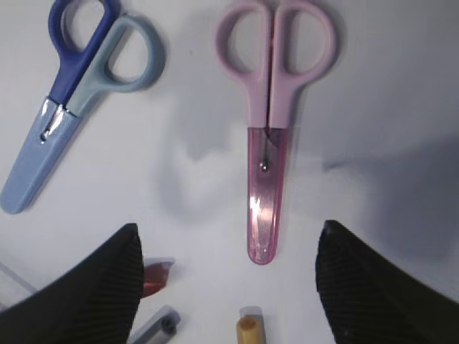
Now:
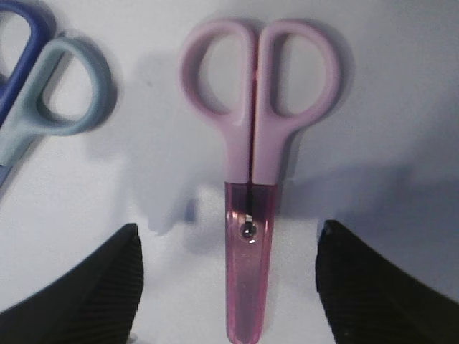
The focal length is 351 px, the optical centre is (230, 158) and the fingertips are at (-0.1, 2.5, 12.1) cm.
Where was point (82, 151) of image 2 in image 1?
[138, 105]
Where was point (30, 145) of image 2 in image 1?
[97, 101]
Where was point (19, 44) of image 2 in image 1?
[93, 22]
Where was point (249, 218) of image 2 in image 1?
[266, 156]
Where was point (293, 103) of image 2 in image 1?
[300, 64]
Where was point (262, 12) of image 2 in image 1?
out of view
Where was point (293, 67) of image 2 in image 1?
[301, 36]
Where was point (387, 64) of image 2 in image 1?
[373, 33]
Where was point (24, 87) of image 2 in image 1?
[96, 55]
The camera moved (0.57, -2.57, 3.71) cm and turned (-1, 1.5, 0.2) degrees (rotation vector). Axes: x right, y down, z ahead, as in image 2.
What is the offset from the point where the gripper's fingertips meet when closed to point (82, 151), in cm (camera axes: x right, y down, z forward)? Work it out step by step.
Same point in image 1: (138, 105)
Lens distortion: small
With the camera's turn undone = (138, 105) rotated by (1, -1.5, -0.2) degrees = (128, 99)
Disparity in y = 99 − 151 = -52 px
Pixels from centre = 99 − 158 = -59 px
Depth = (focal length × move down − pixels from centre × move ahead) / disparity = (351 × (-2.57) − (-59) × 3.71) / (-52) = (-902.07 − (-218.89)) / (-52) = -683.18 / (-52) = 13.1 cm
Right of the camera = (x − centre x) × depth / focal length = (82 − 230) × 13.1 / 351 = -5.5 cm
Down from the camera = (y − centre y) × depth / focal length = (151 − 158) × 13.1 / 351 = -0.3 cm
Offset = (right, down, depth) − fingertips = (-5.5, -0.3, 13.1) − (-0.1, 2.5, 12.1) = (-5.4, -2.8, 1.0) cm
Between the fingers? no
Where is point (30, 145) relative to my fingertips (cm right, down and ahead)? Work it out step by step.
Same point in image 1: (97, 101)
Lens distortion: small
With the camera's turn undone = (97, 101) rotated by (1, -1.5, -0.2) degrees = (86, 95)
Disparity in x = 86 − 30 = 56 px
Pixels from centre = 86 − 230 = -144 px
Depth = (focal length × move right − pixels from centre × move ahead) / disparity = (351 × 0.57 − (-144) × 3.71) / 56 = (200.07 − (-534.24)) / 56 = 734.31 / 56 = 13.1 cm
Right of the camera = (x − centre x) × depth / focal length = (30 − 230) × 13.1 / 351 = -7.5 cm
Down from the camera = (y − centre y) × depth / focal length = (145 − 158) × 13.1 / 351 = -0.5 cm
Offset = (right, down, depth) − fingertips = (-7.5, -0.5, 13.1) − (-0.1, 2.5, 12.1) = (-7.4, -3.0, 1.0) cm
Between the fingers? no
